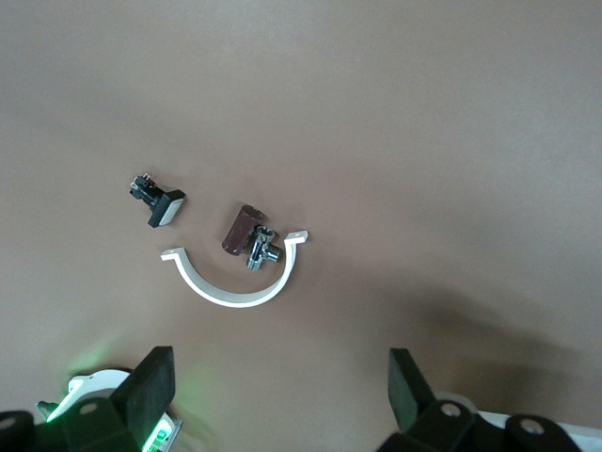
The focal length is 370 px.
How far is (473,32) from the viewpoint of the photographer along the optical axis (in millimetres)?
370

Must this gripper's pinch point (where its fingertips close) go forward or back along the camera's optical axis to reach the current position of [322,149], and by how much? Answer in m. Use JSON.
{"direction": "forward", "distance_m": 0.267}

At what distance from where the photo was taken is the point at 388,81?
0.396 meters

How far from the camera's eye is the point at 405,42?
38.2 cm

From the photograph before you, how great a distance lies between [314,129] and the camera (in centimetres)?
42.5

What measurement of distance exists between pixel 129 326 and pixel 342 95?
18.11 inches

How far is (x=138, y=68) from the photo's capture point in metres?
0.425

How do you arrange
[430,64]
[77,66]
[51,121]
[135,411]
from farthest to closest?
[51,121] > [77,66] > [430,64] > [135,411]

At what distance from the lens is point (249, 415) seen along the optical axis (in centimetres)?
59.5

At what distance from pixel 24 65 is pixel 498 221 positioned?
0.603m

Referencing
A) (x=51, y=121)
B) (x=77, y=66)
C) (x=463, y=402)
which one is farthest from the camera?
(x=463, y=402)

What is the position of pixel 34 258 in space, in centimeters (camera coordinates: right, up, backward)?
(-40.2, -4.2, -53.9)

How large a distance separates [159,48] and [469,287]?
476 mm

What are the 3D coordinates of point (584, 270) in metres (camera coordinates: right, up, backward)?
(0.342, -0.050, -0.441)

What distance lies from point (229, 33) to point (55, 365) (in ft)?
1.959

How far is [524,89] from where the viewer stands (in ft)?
1.253

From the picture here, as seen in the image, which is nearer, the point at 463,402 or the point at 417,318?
the point at 417,318

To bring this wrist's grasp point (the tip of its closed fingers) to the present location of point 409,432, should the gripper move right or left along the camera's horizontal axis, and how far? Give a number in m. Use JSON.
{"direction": "right", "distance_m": 0.037}

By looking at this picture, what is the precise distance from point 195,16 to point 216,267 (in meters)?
0.307

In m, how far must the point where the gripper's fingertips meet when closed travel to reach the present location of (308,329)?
0.366

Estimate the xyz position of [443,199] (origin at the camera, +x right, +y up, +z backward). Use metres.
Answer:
(0.166, 0.037, -0.433)

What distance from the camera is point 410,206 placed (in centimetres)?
44.1

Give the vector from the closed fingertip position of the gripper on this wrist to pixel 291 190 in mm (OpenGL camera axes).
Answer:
(-6, 111, -289)

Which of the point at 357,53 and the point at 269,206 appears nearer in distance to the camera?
the point at 357,53

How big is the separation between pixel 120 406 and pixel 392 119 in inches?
14.99

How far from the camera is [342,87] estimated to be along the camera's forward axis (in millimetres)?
404

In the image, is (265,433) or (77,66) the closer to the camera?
(77,66)
